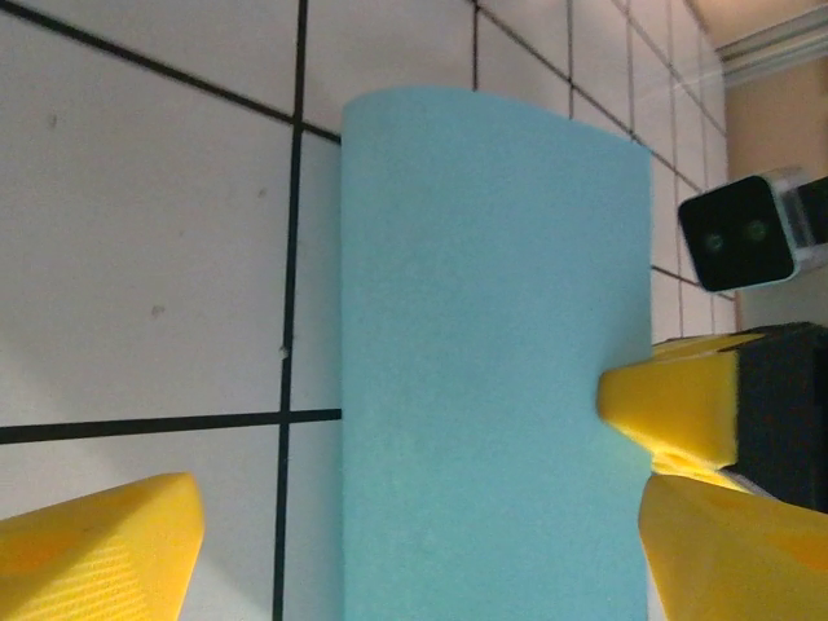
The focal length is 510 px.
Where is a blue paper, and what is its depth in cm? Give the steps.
Position in the image: (496, 214)
Opposite edges: (343, 354), (648, 354)
Size in pixels = 648 - 343 = 305 px
Actual size ≈ 10.1 cm
Depth = focal length × actual size / size in pixels = 510 × 10.1 / 305 = 16.9 cm
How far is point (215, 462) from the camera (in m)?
0.149
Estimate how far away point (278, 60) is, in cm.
17.2
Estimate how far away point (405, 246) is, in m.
0.156
